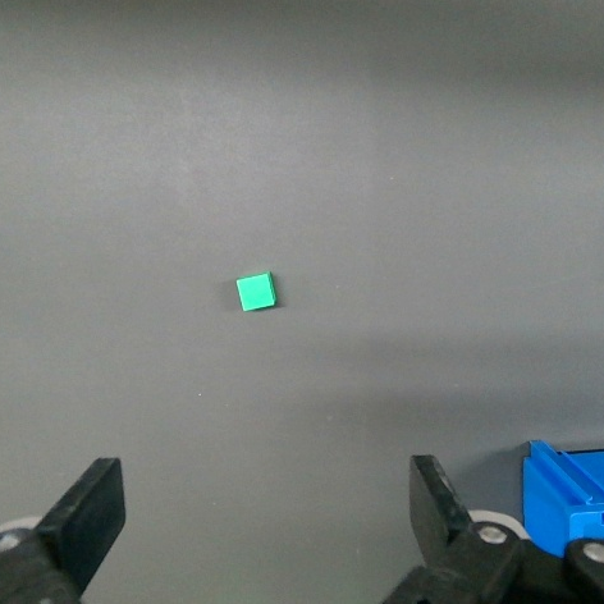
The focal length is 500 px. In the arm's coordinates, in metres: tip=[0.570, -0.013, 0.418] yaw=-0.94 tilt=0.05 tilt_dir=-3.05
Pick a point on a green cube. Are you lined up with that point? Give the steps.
Green cube: at (257, 293)
Going straight down, the gripper lands at: (299, 309)
Error right in the image ≈ -0.047 m
Error up in the image ≈ 0.021 m
Image right, in the arm's axes = (cos(yaw), sin(yaw)) = (cos(-0.94), sin(-0.94)) = (0.590, -0.808)
Image up, in the arm's axes = (-sin(yaw), cos(yaw)) = (0.808, 0.590)
Move = error right × image right + error up × image up = -0.047 × (0.590, -0.808) + 0.021 × (0.808, 0.590) = (-0.011, 0.050) m
New position = tip + move = (0.570, -0.013) + (-0.011, 0.050) = (0.559, 0.037) m
Distance to move = √((-0.011)² + 0.050²) = 0.051 m
Lined up (within 0.02 m)? 0.051 ≥ 0.02, so no
